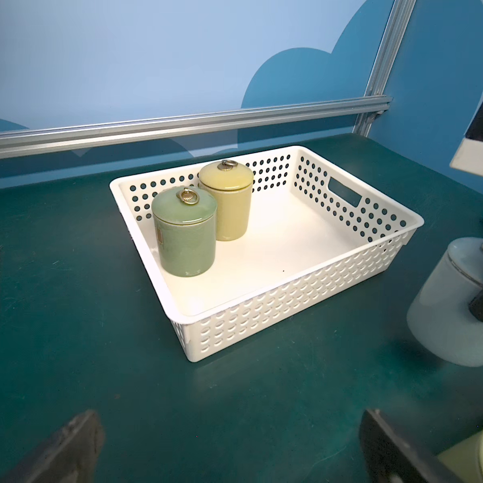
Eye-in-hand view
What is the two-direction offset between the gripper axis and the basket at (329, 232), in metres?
Go 0.152 metres right and 0.068 metres down.

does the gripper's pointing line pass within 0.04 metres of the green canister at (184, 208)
no

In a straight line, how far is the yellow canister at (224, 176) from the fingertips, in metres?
Distance is 0.302 metres.

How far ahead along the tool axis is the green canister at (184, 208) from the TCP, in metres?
That'd be 0.233 metres.

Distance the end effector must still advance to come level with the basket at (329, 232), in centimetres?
33.3 centimetres or so.

